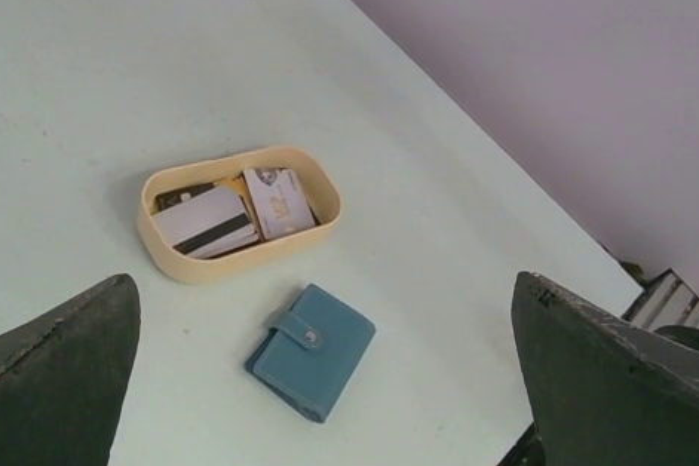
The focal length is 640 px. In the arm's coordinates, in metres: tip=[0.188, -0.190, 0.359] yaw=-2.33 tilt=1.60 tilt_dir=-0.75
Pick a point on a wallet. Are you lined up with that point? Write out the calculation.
Wallet: at (312, 350)
Spot straight below the gripper: below the picture
Gap right in the picture ~ 0.119 m
Gap up in the picture ~ 0.175 m
Picture right, in the arm's axes = (cos(yaw), sin(yaw)) = (cos(-2.33), sin(-2.33)) = (-0.688, -0.725)
Picture up, in the arm's axes = (-sin(yaw), cos(yaw)) = (0.725, -0.688)
Move = gap right * picture right + gap up * picture up = 0.119 * (-0.688, -0.725) + 0.175 * (0.725, -0.688) = (0.045, -0.207) m
New position = tip + move = (0.188, -0.190) + (0.045, -0.207) = (0.233, -0.397) m
Length of the move = sqrt(0.045**2 + (-0.207)**2) = 0.212 m
Lined up (within 0.02 m)? 0.212 >= 0.02, so no
